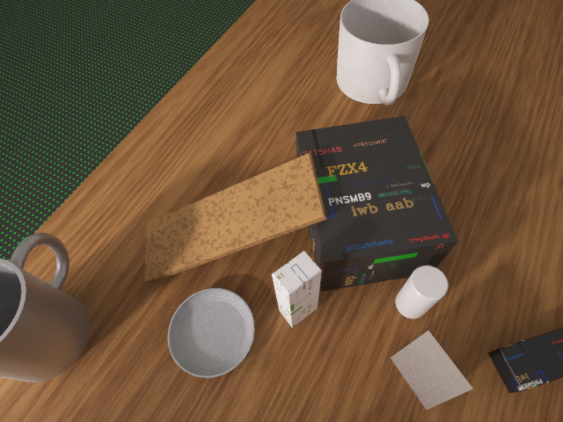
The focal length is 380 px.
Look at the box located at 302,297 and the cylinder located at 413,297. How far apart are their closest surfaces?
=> 7 cm
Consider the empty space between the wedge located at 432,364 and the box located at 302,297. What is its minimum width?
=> 7 cm
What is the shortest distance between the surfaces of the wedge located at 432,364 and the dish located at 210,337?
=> 11 cm
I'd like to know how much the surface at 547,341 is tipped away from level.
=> 0 degrees
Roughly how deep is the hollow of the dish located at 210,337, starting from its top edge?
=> 1 cm
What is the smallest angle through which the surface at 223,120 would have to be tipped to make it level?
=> 0 degrees
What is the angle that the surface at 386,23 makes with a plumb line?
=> 1 degree
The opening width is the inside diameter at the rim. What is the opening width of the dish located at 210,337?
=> 7 cm
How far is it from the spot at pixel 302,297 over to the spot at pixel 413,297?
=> 9 cm
